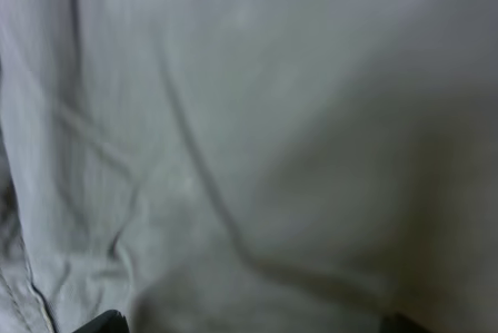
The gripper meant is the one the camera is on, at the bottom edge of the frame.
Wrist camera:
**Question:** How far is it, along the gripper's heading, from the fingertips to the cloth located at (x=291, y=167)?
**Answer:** 3.5 cm.

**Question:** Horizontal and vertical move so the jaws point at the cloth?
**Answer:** 1.2 cm to the right / 3.3 cm up.

